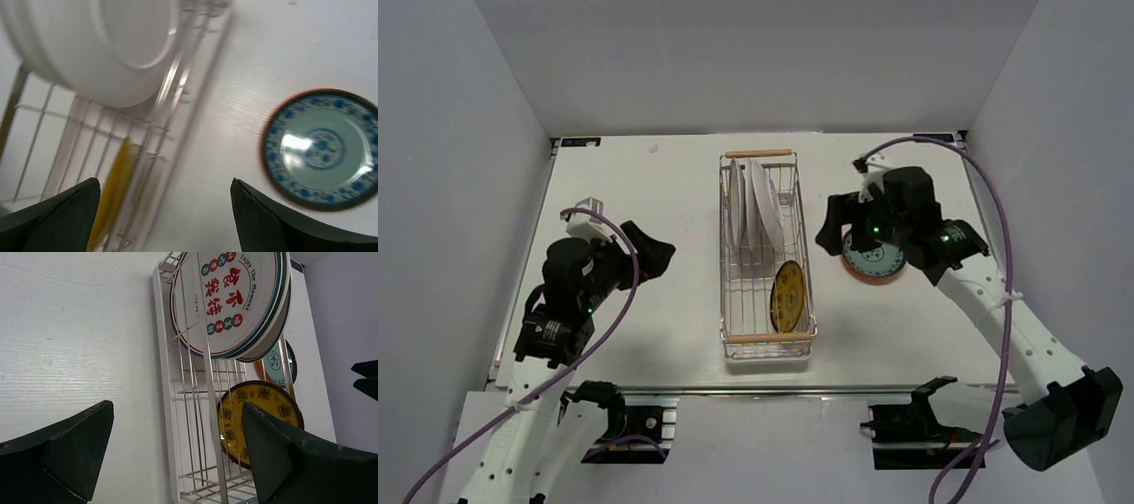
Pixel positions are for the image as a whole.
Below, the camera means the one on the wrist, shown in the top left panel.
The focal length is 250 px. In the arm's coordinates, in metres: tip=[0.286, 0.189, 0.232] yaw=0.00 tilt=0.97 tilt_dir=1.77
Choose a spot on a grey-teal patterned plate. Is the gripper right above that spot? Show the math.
Grey-teal patterned plate: pixel (320, 149)
Spot straight below the gripper: (213, 176)
Error right in the picture ≈ 0.138 m
Error up in the picture ≈ 0.036 m
Picture right, in the arm's axes = (cos(yaw), sin(yaw)) = (cos(0.00), sin(0.00)) = (1.000, 0.000)
Picture up, in the arm's axes = (-sin(yaw), cos(yaw)) = (0.000, 1.000)
Move = error right * picture right + error up * picture up = 0.138 * (1.000, 0.000) + 0.036 * (0.000, 1.000) = (0.138, 0.036) m
Target = tip + move = (0.286, 0.189) + (0.138, 0.036) = (0.424, 0.225) m
Length of the move = sqrt(0.138^2 + 0.036^2) = 0.143 m
Lined up (within 0.02 m)? 0.143 >= 0.02, so no
